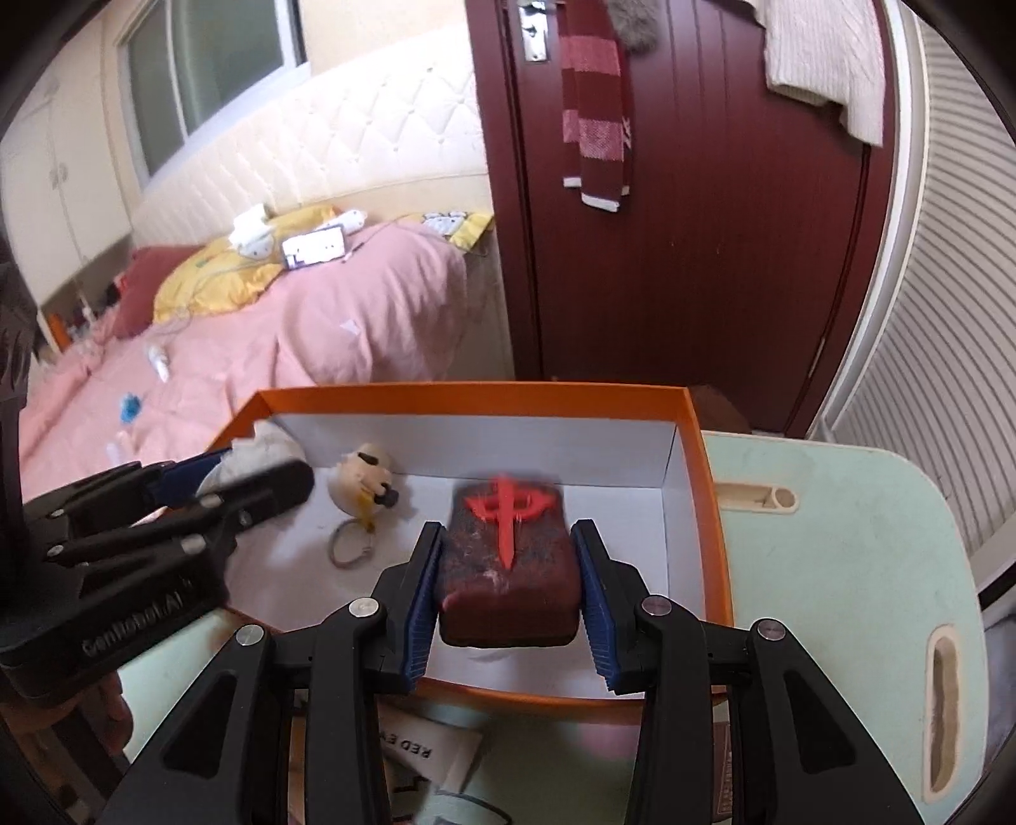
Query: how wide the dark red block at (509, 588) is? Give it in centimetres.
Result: 3.4 cm
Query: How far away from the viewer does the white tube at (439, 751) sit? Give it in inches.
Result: 4.3 in
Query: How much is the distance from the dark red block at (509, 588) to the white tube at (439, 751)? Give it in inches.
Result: 3.5 in
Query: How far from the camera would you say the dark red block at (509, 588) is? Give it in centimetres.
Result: 8.5 cm
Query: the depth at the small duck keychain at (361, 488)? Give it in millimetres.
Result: 190 mm
